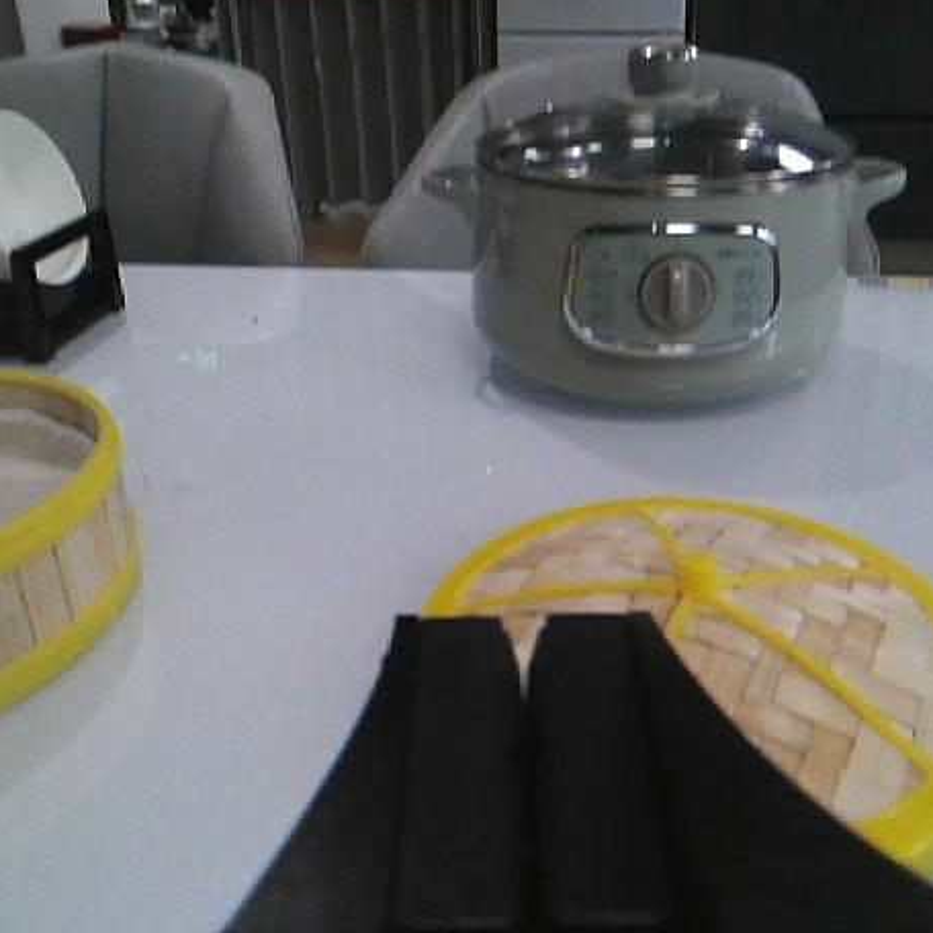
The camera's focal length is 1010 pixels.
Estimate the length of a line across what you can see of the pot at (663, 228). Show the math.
Real size: about 25.8 cm
Opposite edges: (479, 139), (834, 338)
Size in the image = sqrt((834 - 479)^2 + (338 - 139)^2) = 407 px
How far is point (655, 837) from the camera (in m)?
0.080
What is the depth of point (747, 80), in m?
0.966
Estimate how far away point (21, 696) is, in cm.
38.8
